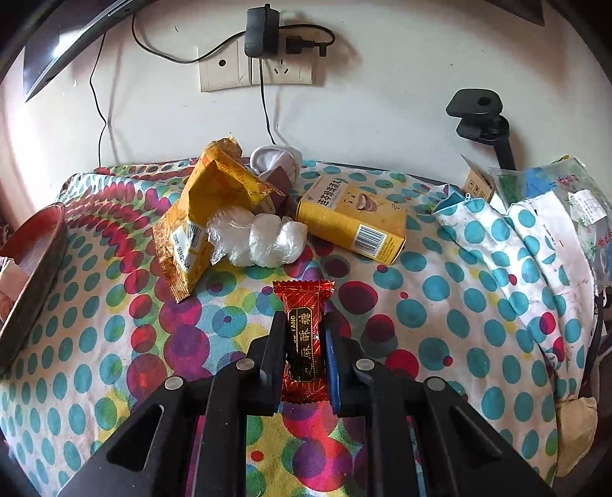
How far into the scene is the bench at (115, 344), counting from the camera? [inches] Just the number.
5.0
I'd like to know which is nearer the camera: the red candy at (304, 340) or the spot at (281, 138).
red candy at (304, 340)
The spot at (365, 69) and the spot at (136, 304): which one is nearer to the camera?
spot at (136, 304)
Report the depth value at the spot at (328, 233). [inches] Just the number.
7.4
